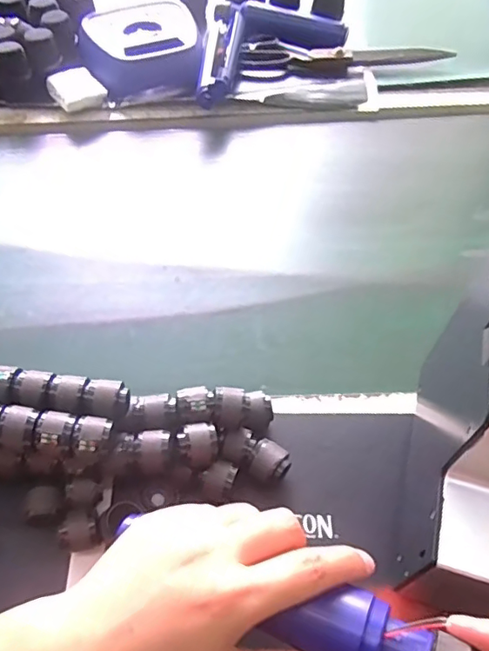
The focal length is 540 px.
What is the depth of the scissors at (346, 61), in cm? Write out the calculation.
Edge pixels: (240, 56), (455, 56)
Actual size across the view: about 28.5 cm
Size in pixels = 455 - 240 = 215 px
Distance from the camera = focal length * actual size / size in pixels = 540 * 28.5 / 215 = 71.6 cm
